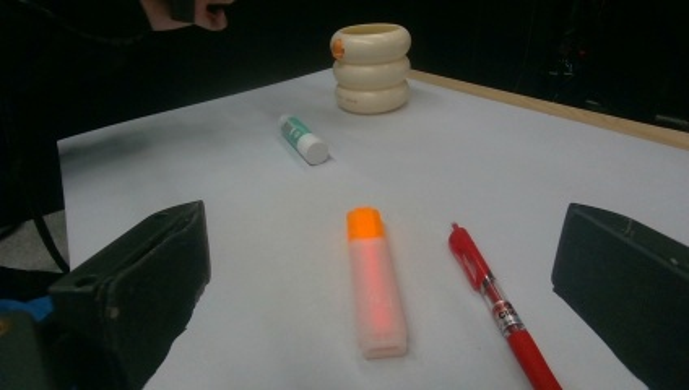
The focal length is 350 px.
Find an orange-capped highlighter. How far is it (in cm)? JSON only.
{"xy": [381, 324], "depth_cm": 18.6}
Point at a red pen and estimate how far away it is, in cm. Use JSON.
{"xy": [462, 247], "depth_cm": 23.6}
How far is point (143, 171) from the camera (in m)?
0.380
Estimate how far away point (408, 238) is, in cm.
26.1
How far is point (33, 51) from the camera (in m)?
0.330
